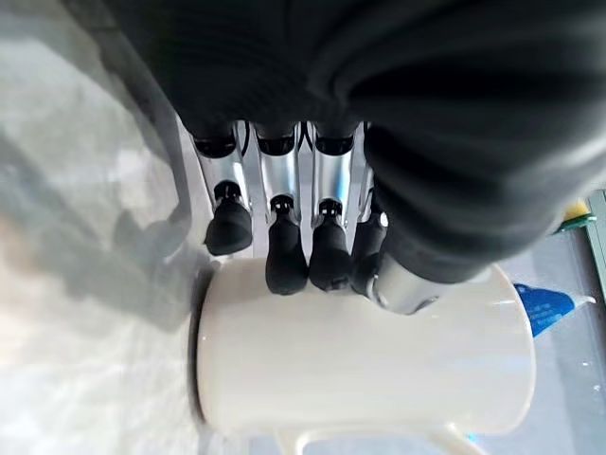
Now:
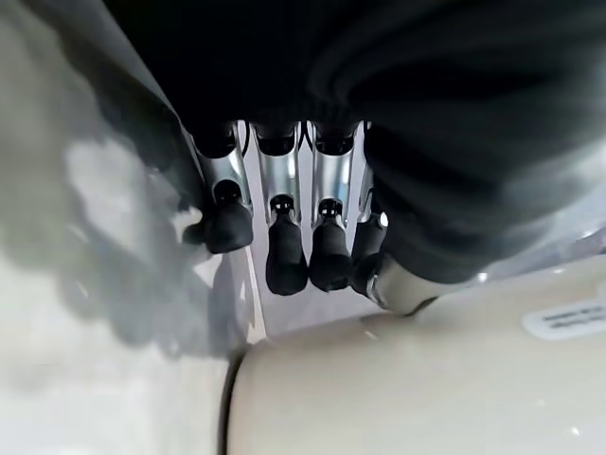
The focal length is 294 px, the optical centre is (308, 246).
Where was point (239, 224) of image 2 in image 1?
on the gripper
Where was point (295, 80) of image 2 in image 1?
on the gripper
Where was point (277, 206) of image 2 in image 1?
on the gripper
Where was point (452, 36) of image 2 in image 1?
on the gripper
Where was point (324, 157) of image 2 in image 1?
on the gripper
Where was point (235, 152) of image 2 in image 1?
on the gripper
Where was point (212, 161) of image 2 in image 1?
on the gripper
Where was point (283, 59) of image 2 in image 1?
on the gripper
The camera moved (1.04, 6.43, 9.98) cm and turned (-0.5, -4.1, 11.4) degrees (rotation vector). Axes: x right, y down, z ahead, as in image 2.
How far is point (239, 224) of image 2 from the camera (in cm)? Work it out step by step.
Same point in image 1: it moves with the camera, so can't triangulate
Estimated depth ~ 12.1 cm
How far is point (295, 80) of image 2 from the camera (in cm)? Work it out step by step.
Same point in image 1: it moves with the camera, so can't triangulate
Estimated depth ~ 6.9 cm
